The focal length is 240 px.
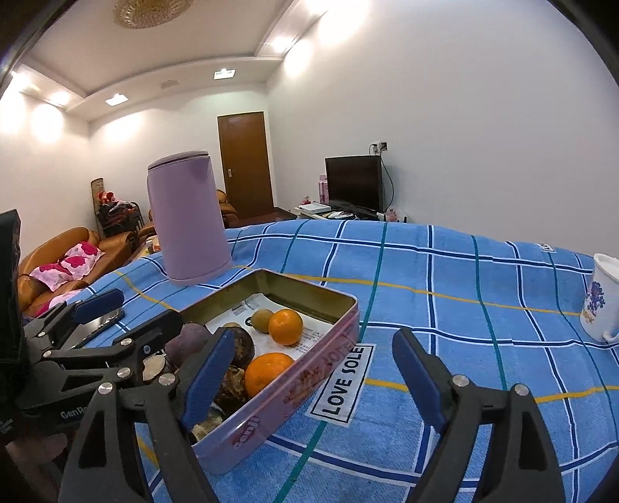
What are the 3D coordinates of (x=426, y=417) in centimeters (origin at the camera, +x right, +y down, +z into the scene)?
(4.2, 5.5, 6.7)

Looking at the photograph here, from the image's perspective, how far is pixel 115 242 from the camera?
237.2 cm

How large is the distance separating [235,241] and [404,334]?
456 mm

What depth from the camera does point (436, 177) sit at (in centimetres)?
129.7

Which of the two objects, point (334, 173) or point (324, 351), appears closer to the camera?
point (324, 351)

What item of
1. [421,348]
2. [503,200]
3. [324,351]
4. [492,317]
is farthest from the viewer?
[503,200]

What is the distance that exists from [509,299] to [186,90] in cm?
491.7

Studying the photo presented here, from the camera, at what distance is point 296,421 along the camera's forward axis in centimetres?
15.6

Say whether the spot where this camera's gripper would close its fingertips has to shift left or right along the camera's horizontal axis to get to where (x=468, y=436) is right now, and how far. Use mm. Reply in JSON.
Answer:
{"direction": "right", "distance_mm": 44}

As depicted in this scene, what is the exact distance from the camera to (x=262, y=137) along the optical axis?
389.0cm

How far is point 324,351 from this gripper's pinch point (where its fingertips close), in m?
0.060

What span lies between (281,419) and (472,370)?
174 mm

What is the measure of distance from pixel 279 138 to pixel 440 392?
163.12 inches

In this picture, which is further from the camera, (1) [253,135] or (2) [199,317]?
(1) [253,135]

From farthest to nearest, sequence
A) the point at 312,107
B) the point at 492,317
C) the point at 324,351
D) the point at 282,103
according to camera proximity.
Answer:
the point at 282,103
the point at 312,107
the point at 492,317
the point at 324,351

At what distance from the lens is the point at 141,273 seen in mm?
396

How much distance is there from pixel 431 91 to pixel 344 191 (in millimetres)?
1190

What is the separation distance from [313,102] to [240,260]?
2657 mm

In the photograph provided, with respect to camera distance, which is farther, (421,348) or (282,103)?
(282,103)

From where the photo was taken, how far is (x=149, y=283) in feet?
1.263

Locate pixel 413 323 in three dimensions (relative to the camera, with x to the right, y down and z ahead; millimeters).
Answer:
(112, 63, 242)

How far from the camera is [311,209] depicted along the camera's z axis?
7.461 feet

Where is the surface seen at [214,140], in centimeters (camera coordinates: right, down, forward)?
(-174.1, -225.4, 354.7)

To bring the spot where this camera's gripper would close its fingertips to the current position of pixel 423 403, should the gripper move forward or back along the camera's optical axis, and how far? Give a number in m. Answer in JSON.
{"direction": "back", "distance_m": 0.056}

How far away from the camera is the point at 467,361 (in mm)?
181

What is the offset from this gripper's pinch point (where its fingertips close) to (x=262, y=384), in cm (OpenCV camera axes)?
(-3.7, 4.9, 2.6)

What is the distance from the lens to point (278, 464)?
0.393 feet
